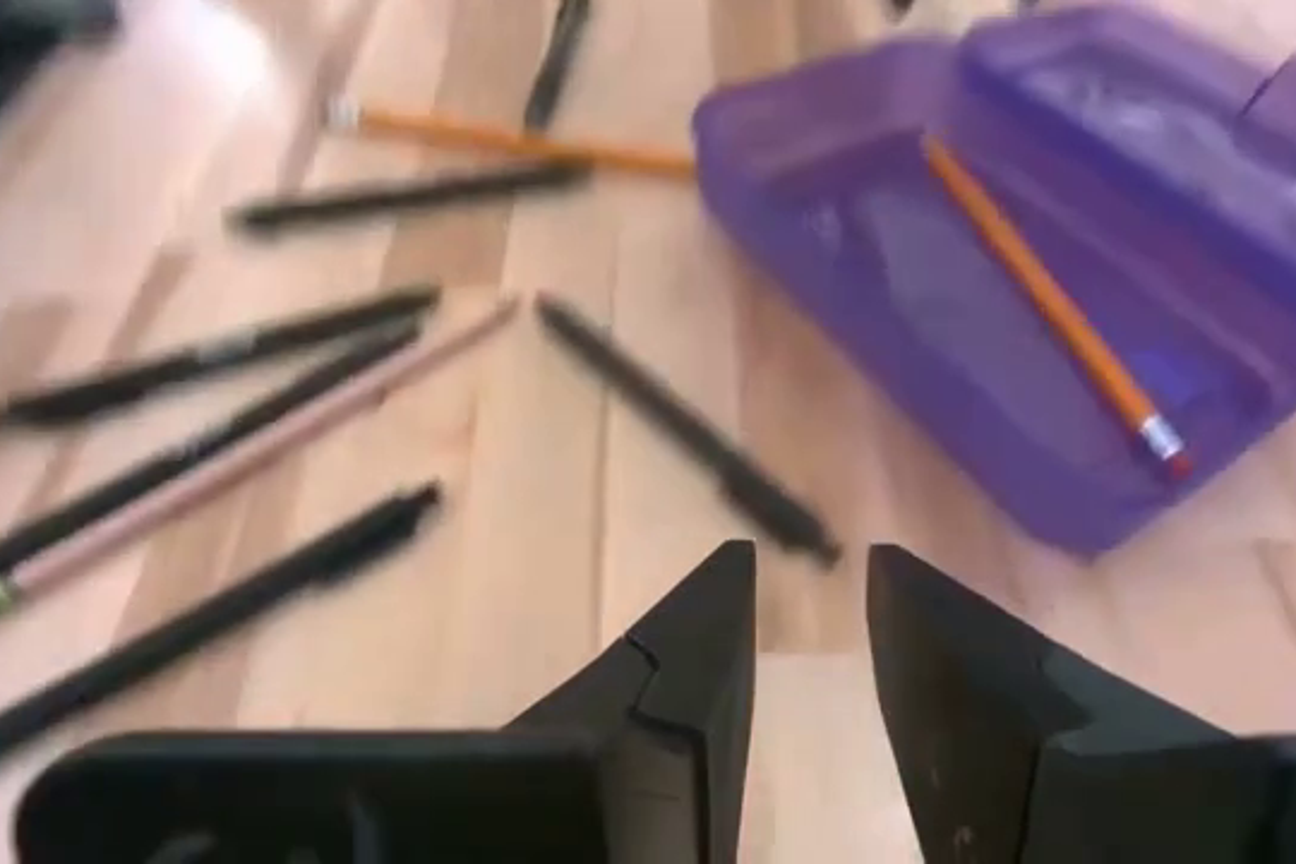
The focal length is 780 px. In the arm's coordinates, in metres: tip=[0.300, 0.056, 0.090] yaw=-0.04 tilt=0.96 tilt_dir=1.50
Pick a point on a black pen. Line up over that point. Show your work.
Black pen: pixel (754, 493)
Spot straight below the gripper: (760, 752)
Offset right in the picture ≈ -0.001 m
Offset up in the picture ≈ 0.077 m
Picture right, in the arm's axes = (cos(yaw), sin(yaw)) = (cos(-0.04), sin(-0.04)) = (0.999, -0.040)
Picture up, in the arm's axes = (-sin(yaw), cos(yaw)) = (0.040, 0.999)
Move = offset right · picture right + offset up · picture up = -0.001 · (0.999, -0.040) + 0.077 · (0.040, 0.999) = (0.002, 0.077) m
New position = tip + move = (0.300, 0.056) + (0.002, 0.077) = (0.302, 0.133) m
Distance to move = √(0.002² + 0.077²) = 0.077 m
Lined up before the move (within 0.02 m)? 0.077 ≥ 0.02, so no
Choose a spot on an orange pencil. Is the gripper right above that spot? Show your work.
Orange pencil: pixel (1117, 385)
Spot straight below the gripper: (760, 752)
Offset right in the picture ≈ 0.124 m
Offset up in the picture ≈ 0.119 m
Picture right, in the arm's axes = (cos(yaw), sin(yaw)) = (cos(-0.04), sin(-0.04)) = (0.999, -0.040)
Picture up, in the arm's axes = (-sin(yaw), cos(yaw)) = (0.040, 0.999)
Move = offset right · picture right + offset up · picture up = 0.124 · (0.999, -0.040) + 0.119 · (0.040, 0.999) = (0.129, 0.114) m
New position = tip + move = (0.300, 0.056) + (0.129, 0.114) = (0.429, 0.170) m
Distance to move = √(0.129² + 0.114²) = 0.172 m
Lined up (within 0.02 m)? 0.172 ≥ 0.02, so no
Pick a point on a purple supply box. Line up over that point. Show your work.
Purple supply box: pixel (1230, 322)
Spot straight below the gripper: (760, 752)
Offset right in the picture ≈ 0.173 m
Offset up in the picture ≈ 0.147 m
Picture right, in the arm's axes = (cos(yaw), sin(yaw)) = (cos(-0.04), sin(-0.04)) = (0.999, -0.040)
Picture up, in the arm's axes = (-sin(yaw), cos(yaw)) = (0.040, 0.999)
Move = offset right · picture right + offset up · picture up = 0.173 · (0.999, -0.040) + 0.147 · (0.040, 0.999) = (0.179, 0.140) m
New position = tip + move = (0.300, 0.056) + (0.179, 0.140) = (0.479, 0.196) m
Distance to move = √(0.179² + 0.140²) = 0.227 m
Lined up before the move (within 0.02 m)? 0.227 ≥ 0.02, so no
